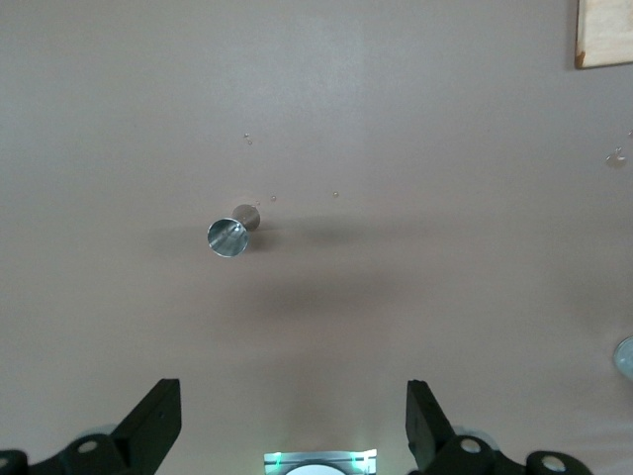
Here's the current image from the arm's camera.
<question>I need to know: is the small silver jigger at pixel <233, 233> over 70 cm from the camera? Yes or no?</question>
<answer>No</answer>
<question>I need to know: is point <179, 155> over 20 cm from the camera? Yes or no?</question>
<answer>Yes</answer>
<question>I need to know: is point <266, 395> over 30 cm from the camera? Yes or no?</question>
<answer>Yes</answer>
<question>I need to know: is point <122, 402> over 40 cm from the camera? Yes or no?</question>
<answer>Yes</answer>
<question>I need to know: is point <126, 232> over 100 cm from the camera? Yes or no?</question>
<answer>No</answer>
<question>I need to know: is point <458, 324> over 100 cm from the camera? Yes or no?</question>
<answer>No</answer>
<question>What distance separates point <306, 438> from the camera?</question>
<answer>Roughly 66.2 cm from the viewpoint.</answer>
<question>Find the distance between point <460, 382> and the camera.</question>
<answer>I'd say 63.0 cm.</answer>
